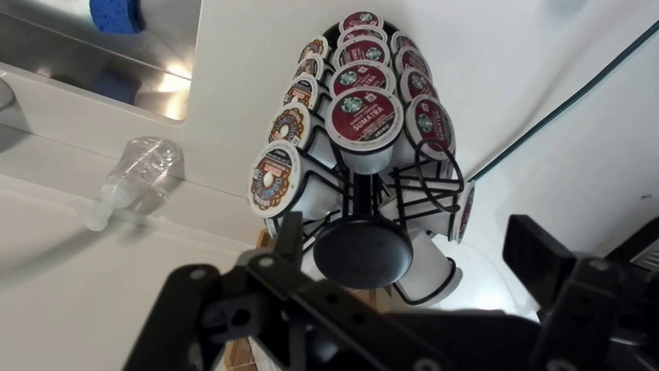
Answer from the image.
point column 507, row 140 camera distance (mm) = 579
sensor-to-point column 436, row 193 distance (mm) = 276
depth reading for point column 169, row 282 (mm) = 103
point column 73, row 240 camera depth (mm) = 530
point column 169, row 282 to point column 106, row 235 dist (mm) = 535
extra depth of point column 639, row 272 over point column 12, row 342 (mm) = 238
